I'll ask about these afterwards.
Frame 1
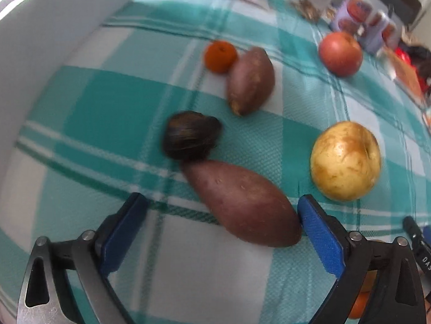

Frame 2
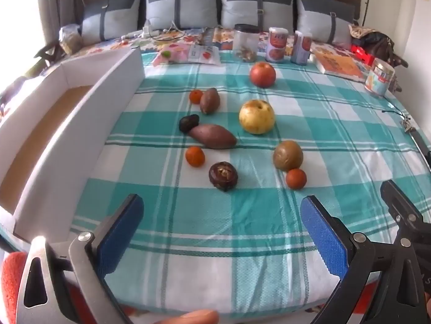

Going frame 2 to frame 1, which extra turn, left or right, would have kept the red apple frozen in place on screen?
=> right
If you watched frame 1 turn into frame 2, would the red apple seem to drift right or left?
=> left
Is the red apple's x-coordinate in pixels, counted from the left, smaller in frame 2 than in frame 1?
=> yes
